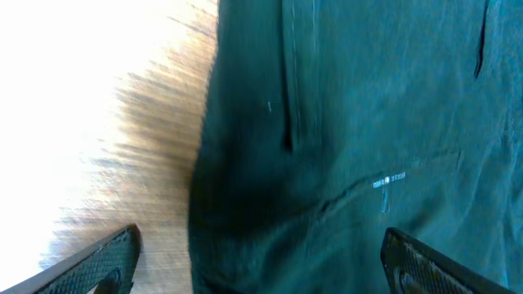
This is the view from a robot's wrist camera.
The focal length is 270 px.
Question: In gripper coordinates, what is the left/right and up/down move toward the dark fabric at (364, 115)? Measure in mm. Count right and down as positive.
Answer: [54, -27]

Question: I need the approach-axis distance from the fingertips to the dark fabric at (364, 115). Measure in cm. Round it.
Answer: 6

